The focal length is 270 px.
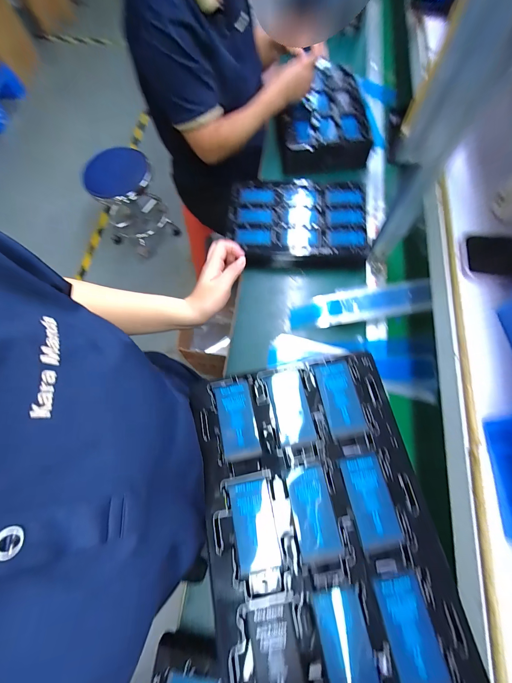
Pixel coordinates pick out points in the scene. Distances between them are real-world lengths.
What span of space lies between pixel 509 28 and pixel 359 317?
40.9 centimetres

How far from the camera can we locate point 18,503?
141mm

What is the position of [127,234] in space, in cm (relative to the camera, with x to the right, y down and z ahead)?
(-70.4, -58.3, 149.3)

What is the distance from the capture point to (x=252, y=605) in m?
0.259

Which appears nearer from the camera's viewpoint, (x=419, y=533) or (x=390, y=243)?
(x=419, y=533)

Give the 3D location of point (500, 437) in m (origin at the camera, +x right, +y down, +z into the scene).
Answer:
(0.252, 0.098, 0.281)

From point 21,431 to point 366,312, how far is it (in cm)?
57.6

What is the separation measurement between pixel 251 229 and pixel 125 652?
0.678 meters

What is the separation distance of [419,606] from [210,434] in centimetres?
25.5

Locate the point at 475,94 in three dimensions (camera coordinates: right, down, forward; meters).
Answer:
(0.277, -0.311, 0.345)

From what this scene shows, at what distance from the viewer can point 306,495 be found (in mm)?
294

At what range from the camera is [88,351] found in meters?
0.195

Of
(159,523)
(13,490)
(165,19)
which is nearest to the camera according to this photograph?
(13,490)

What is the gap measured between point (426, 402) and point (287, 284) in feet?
1.260

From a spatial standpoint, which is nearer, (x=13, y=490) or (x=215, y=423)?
(x=13, y=490)

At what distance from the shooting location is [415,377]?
1.814 feet

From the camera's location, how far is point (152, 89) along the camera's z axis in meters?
0.658

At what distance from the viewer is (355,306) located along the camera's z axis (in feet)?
1.909

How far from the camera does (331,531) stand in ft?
0.927

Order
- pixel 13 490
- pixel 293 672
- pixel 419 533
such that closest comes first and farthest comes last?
pixel 13 490 < pixel 293 672 < pixel 419 533

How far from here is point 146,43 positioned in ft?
1.883

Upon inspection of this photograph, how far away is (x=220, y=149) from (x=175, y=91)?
0.525ft
